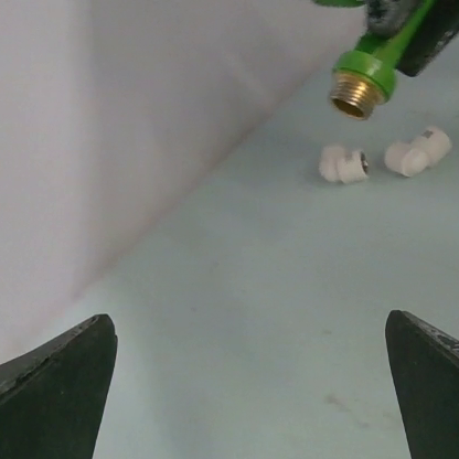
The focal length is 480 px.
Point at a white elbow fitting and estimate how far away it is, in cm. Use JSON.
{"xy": [342, 164], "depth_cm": 58.9}
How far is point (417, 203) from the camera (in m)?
0.52
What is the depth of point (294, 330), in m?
0.50
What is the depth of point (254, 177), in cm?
70.4
